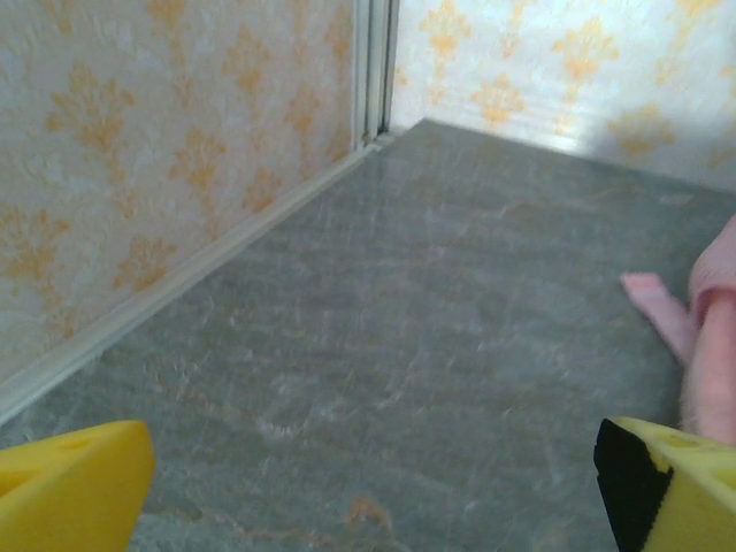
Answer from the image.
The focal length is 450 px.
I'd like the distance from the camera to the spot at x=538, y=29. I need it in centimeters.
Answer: 43.9 cm
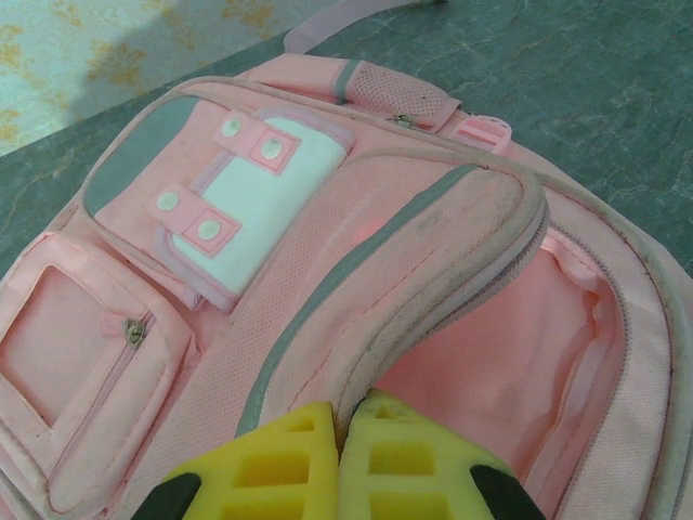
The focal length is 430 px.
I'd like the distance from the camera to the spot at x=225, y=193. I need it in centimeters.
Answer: 25.6 cm
